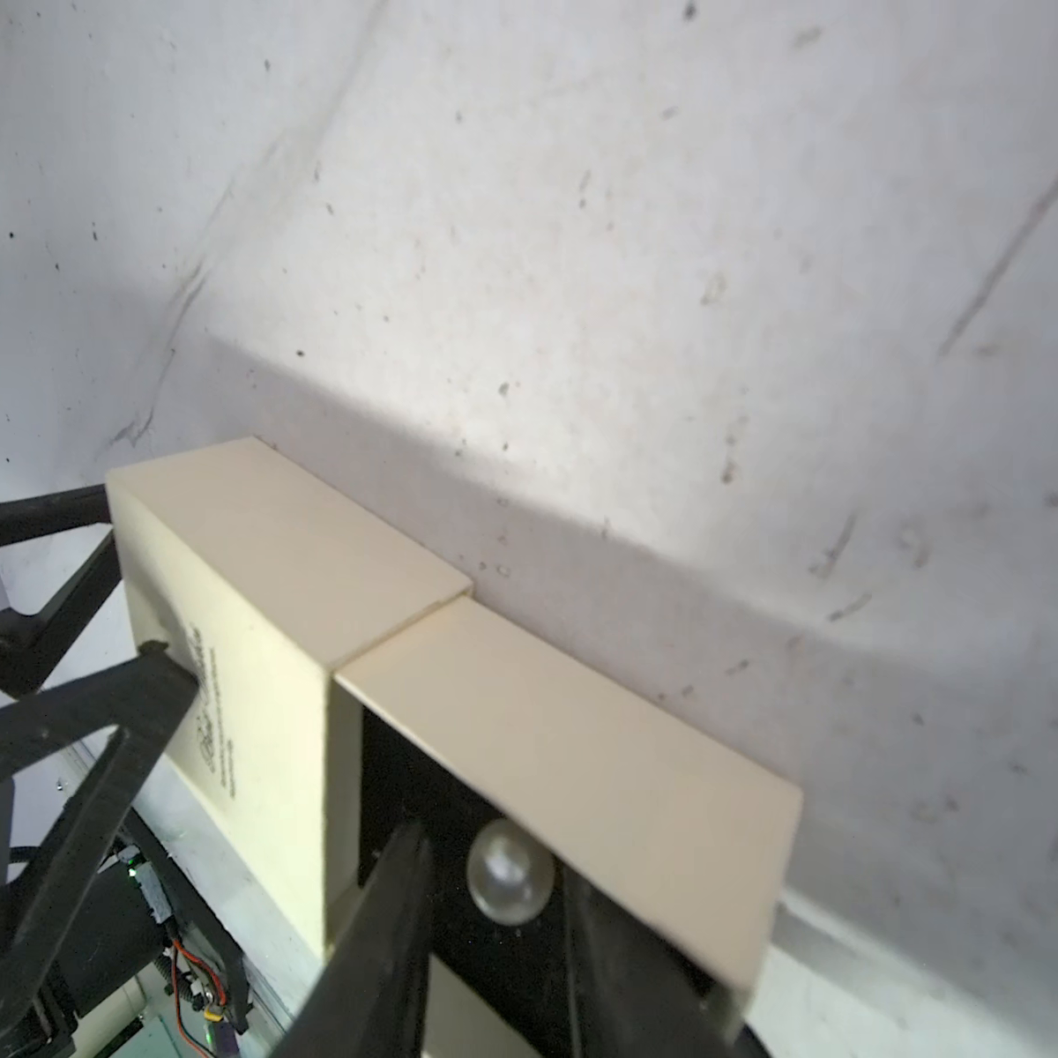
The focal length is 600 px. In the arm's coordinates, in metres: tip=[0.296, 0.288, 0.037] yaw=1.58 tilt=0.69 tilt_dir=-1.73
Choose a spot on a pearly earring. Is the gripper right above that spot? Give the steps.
Pearly earring: pixel (510, 883)
Going straight down, the gripper lands at: (497, 857)
Gap right in the image ~ 0.006 m
Gap up in the image ~ 0.003 m
Image right, in the arm's axes = (cos(yaw), sin(yaw)) = (cos(1.58), sin(1.58)) = (-0.009, 1.000)
Image up, in the arm's axes = (-sin(yaw), cos(yaw)) = (-1.000, -0.009)
Move = gap right * image right + gap up * image up = 0.006 * (-0.009, 1.000) + 0.003 * (-1.000, -0.009) = (-0.003, 0.006) m
Target = tip + move = (0.296, 0.288) + (-0.003, 0.006) = (0.293, 0.294) m
Length of the move = sqrt((-0.003)**2 + 0.006**2) = 0.007 m
Lined up (within 0.02 m)? 0.007 < 0.02, so yes
